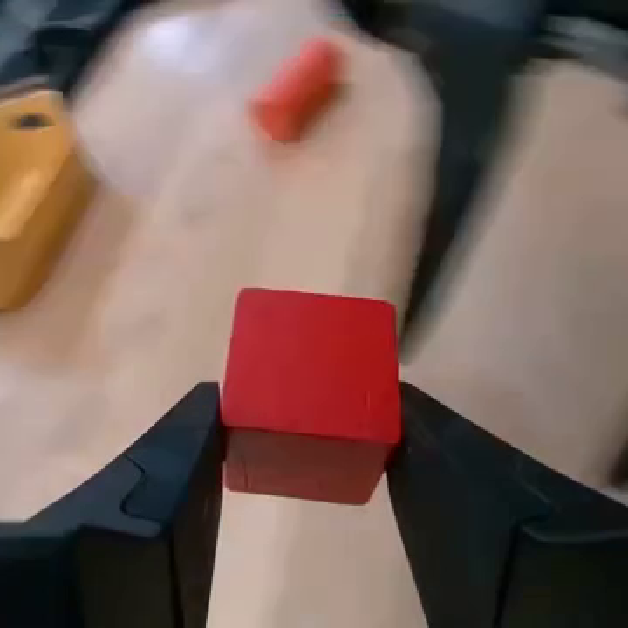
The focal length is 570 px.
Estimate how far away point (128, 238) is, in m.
0.354
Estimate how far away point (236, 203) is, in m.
0.331
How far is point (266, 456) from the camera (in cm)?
10.0
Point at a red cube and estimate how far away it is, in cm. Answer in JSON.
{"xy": [313, 388], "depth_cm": 9.5}
